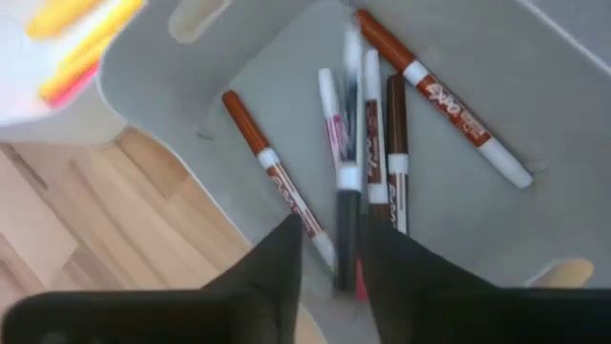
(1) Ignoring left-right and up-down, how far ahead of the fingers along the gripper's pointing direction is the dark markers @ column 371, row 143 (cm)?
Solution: 7.6 centimeters
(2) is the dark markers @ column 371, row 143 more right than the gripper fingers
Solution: Yep
